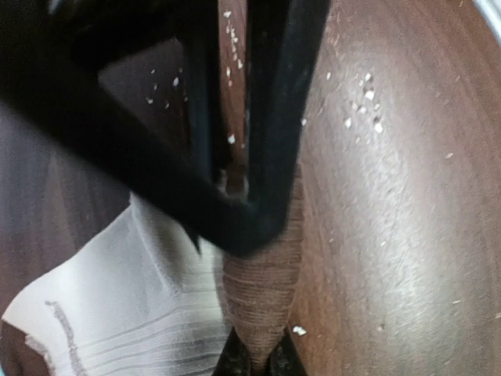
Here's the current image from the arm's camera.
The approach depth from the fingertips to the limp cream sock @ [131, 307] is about 1.0 cm.
